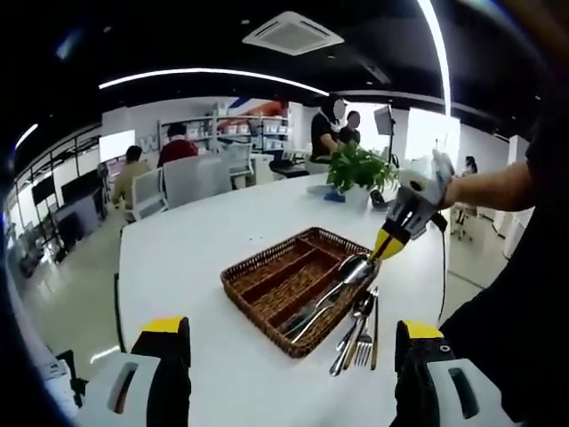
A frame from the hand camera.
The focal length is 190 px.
(1) Can you tell me whether point column 315, row 357 or point column 224, row 76 is closer to the camera?
(1) point column 315, row 357 (2) point column 224, row 76
Solution: (1) point column 315, row 357
(2) how far point column 252, row 166 from point column 400, row 253
(1) 3.05 meters (2) 1.56 meters
Solution: (1) 3.05 meters
(3) Between point column 315, row 357 and point column 299, row 128, what's the distance?
(1) 11.10 meters (2) 2.65 meters (3) 4.27 meters (4) 6.89 meters
Solution: (4) 6.89 meters
(4) Is point column 299, row 128 more in the foreground than point column 388, row 133?
(1) Yes (2) No
Solution: (2) No
(5) Which of the two, point column 400, row 253 or point column 350, row 207, is further from the camera?
(1) point column 400, row 253 (2) point column 350, row 207
Solution: (2) point column 350, row 207
(6) How far is it from point column 388, row 133 over to point column 350, row 207?
(1) 0.85 meters (2) 0.25 meters (3) 0.46 meters (4) 1.57 meters
Solution: (4) 1.57 meters
(7) What's the distance to point column 252, row 166 from the camera position?
(1) 19.93 meters (2) 3.15 meters (3) 5.83 meters (4) 10.78 meters
Solution: (2) 3.15 meters
